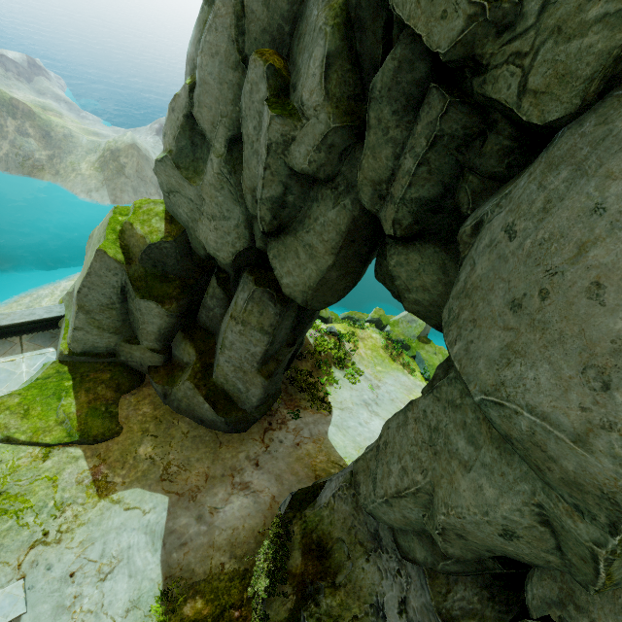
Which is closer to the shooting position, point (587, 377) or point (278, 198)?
point (587, 377)

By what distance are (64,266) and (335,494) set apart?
37985 mm

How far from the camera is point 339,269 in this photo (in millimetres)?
7746

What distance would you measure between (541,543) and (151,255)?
12543 millimetres

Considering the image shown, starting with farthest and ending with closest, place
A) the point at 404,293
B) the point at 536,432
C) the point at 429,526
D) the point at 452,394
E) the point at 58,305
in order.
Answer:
the point at 58,305, the point at 404,293, the point at 429,526, the point at 452,394, the point at 536,432

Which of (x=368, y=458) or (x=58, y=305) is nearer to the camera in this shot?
(x=368, y=458)

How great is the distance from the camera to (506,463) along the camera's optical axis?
296 cm

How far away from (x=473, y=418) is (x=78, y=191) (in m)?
46.6

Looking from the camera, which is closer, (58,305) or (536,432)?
(536,432)

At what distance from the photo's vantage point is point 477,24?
304 cm

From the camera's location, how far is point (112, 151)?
1499 inches

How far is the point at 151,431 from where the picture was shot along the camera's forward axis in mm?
12109

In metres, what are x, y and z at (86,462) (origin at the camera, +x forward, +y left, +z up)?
(10.82, 7.79, -5.26)

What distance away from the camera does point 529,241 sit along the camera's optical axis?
2713mm

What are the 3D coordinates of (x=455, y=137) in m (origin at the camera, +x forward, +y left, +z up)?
(3.78, -1.75, 2.11)

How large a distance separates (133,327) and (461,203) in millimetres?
12934

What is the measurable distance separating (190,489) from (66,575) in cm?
373

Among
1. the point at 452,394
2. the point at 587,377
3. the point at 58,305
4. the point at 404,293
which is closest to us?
the point at 587,377

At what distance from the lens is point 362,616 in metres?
6.24

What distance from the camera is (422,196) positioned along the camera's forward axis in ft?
14.6

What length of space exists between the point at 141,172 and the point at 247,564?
43864 millimetres

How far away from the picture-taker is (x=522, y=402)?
7.95 feet

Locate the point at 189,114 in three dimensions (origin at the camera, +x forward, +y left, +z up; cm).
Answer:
(822, 322, 520)
